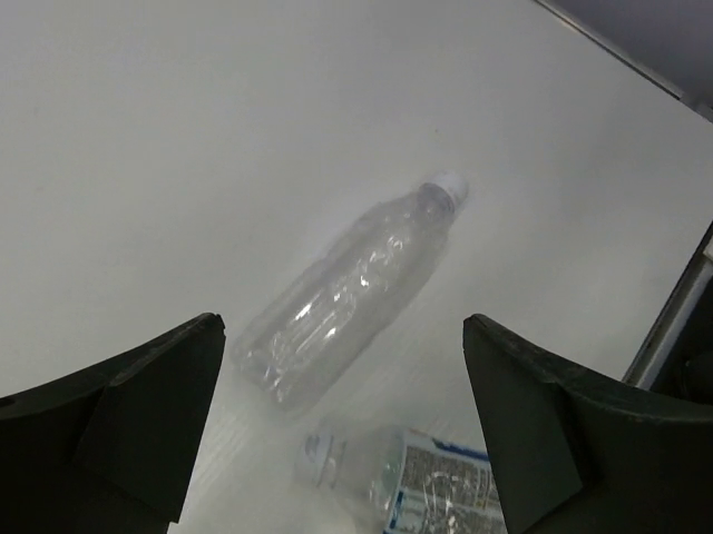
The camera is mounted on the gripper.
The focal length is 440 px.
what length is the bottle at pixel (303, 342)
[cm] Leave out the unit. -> 21.3
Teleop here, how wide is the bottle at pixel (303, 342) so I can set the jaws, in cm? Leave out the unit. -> 7.1
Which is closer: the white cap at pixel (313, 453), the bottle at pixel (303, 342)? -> white cap
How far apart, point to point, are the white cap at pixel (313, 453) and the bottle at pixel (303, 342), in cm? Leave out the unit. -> 8.1
